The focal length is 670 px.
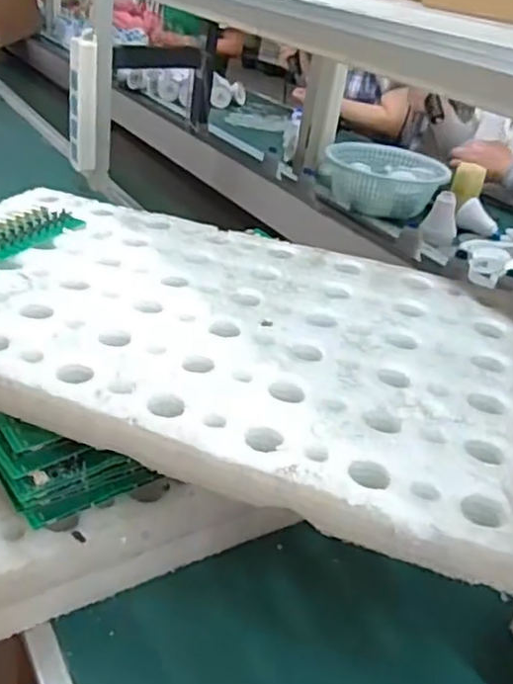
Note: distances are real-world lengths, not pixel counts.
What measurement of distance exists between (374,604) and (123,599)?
0.199m

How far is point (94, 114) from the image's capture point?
1.241 metres

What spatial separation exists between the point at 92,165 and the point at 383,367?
36.37 inches

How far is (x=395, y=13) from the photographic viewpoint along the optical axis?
2.887ft

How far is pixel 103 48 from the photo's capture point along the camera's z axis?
1.195m

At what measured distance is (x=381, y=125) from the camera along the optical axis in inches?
79.79

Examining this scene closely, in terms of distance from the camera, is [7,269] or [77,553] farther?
[7,269]

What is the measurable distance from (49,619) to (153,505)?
112mm

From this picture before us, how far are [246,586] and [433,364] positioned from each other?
236 mm

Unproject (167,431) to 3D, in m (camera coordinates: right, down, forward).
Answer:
(-0.057, 0.058, 0.428)

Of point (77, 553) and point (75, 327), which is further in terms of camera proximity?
point (75, 327)

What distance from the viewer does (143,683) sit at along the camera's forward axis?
467mm

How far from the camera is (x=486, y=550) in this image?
39.4cm

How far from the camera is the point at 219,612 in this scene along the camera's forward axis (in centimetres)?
52.1

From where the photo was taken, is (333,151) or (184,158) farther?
(333,151)

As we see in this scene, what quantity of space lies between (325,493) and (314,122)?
4.074ft

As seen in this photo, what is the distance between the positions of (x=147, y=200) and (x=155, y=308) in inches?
32.56

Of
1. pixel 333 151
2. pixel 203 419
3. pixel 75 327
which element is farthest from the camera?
pixel 333 151

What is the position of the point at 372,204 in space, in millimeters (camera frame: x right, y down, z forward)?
(233, -280, 1404)

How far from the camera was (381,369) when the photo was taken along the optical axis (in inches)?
21.31

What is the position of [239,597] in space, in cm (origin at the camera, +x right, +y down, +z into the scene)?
(-1.4, 20.5, 53.5)

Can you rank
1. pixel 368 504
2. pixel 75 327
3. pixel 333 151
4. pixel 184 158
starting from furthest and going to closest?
1. pixel 333 151
2. pixel 184 158
3. pixel 75 327
4. pixel 368 504

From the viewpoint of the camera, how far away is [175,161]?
1.362 metres
